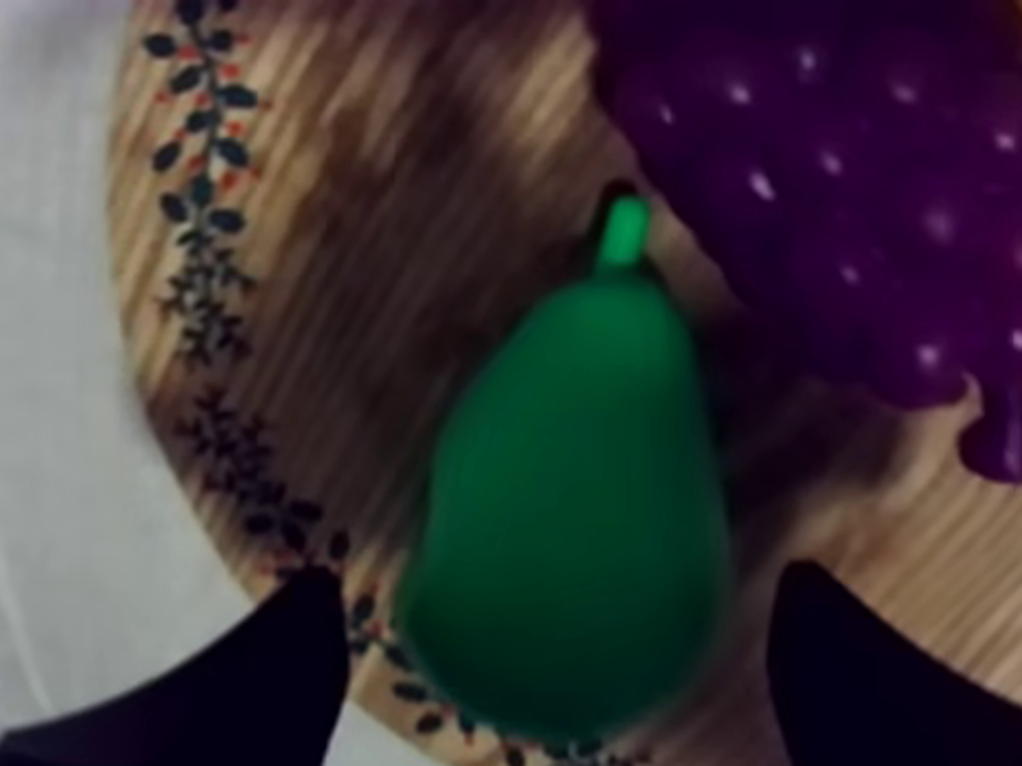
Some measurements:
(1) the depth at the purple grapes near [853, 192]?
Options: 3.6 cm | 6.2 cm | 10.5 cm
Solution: 10.5 cm
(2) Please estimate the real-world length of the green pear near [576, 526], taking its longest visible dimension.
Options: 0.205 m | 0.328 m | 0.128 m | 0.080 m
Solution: 0.080 m
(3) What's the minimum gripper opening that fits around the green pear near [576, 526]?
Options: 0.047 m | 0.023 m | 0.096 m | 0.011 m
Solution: 0.047 m
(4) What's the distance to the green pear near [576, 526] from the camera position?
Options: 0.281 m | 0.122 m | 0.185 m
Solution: 0.122 m
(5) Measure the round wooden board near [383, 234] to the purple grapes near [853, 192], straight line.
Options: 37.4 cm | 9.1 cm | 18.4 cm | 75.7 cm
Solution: 9.1 cm
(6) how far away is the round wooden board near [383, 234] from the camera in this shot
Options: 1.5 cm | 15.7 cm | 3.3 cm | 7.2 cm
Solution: 15.7 cm
